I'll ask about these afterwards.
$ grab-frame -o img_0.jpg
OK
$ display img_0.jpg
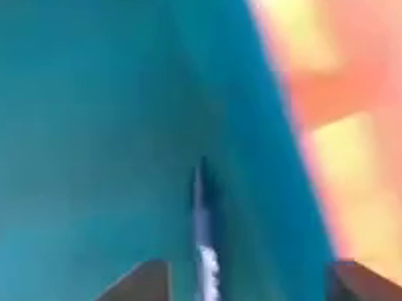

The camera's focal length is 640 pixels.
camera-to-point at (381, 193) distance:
206 millimeters
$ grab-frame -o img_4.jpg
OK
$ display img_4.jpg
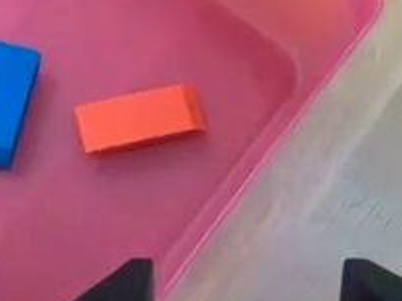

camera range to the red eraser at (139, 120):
256 millimeters
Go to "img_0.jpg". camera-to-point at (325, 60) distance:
211 millimeters
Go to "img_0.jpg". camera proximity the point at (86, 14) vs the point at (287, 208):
the point at (287, 208)
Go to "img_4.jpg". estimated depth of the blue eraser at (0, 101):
252 millimeters
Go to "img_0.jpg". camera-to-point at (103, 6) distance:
210 millimeters
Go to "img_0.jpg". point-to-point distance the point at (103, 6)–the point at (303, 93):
71 millimeters
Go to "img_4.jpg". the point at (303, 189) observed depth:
265 millimeters
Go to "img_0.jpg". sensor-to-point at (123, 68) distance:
208 millimeters
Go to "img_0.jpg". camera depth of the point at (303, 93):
209 millimeters
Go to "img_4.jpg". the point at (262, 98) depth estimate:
275 millimeters
